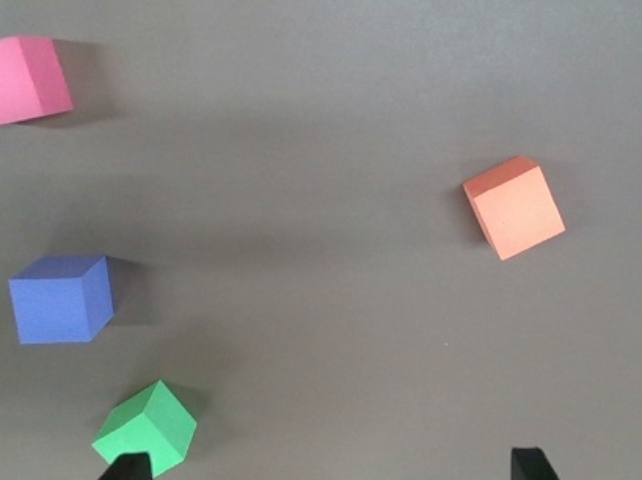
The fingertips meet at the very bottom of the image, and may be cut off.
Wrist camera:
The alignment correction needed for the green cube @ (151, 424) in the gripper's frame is 18.4 centimeters left and 15.0 centimeters down.
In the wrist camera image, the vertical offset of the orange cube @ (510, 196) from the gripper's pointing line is 5.5 centimeters up.
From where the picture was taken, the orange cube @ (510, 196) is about 50.0 centimeters away.
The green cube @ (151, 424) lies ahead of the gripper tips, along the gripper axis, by 36.6 centimeters.
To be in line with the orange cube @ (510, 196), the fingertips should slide 12.8 centimeters right.
